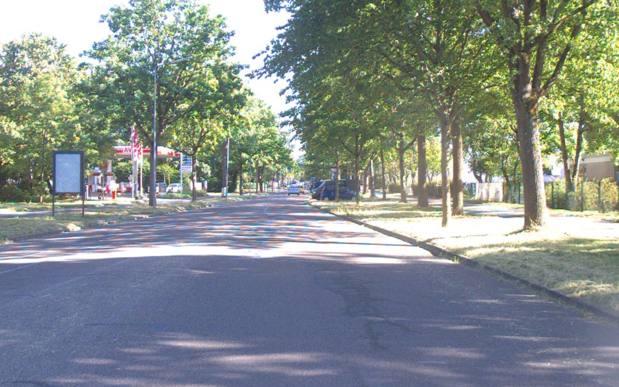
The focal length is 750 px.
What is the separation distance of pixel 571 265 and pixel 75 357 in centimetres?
938

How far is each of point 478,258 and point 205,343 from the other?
31.1 feet

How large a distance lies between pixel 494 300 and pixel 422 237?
34.6 feet

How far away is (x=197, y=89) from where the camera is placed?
52288 mm

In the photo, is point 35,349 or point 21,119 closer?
point 35,349

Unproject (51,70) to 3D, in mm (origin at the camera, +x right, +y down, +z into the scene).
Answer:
(-21467, -9779, 61872)

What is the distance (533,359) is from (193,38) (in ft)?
143

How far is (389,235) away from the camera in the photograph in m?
23.9

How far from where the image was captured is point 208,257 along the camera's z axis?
1548cm

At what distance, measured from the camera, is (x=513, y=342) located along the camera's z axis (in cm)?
753

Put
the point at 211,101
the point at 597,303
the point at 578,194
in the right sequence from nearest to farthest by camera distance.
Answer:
the point at 597,303, the point at 578,194, the point at 211,101

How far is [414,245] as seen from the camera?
790 inches

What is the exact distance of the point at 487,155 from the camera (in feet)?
211

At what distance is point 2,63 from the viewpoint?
65.4m

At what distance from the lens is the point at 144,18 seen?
45438 millimetres

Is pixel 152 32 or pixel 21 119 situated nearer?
pixel 152 32

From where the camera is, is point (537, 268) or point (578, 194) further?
point (578, 194)

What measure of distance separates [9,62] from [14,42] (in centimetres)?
219

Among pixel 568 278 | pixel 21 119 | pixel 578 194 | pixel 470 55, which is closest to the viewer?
pixel 568 278

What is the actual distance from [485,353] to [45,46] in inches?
2400

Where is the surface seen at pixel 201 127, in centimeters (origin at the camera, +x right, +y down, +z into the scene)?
(-791, -464, 5469)

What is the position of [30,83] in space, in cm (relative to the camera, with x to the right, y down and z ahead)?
(-1967, -737, 5253)

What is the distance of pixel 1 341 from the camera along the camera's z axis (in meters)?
7.18
